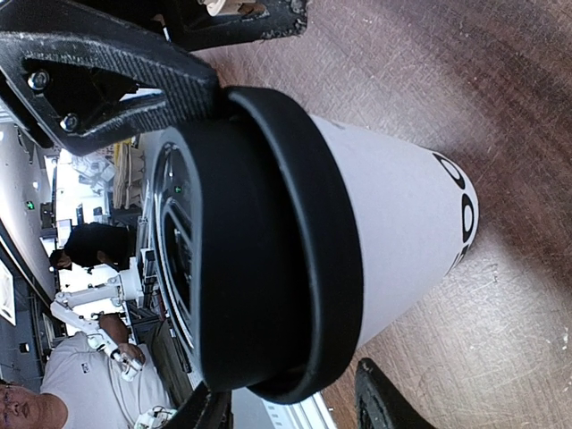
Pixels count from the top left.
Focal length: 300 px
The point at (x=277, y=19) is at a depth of 9 centimetres.
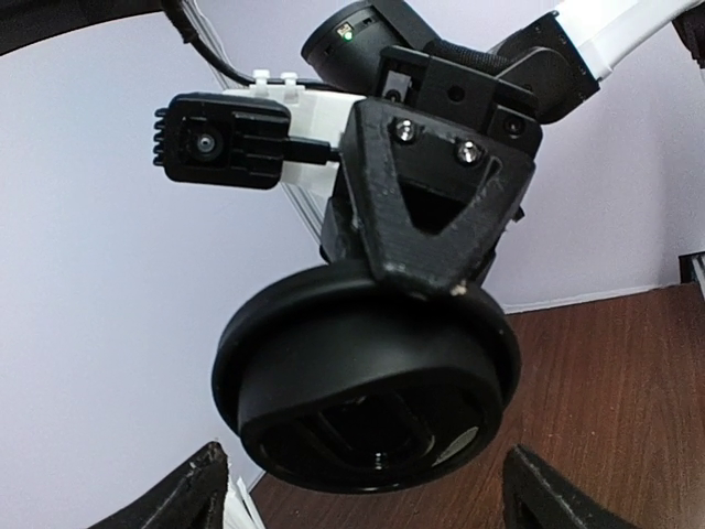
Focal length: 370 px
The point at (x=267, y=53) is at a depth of 67 centimetres.
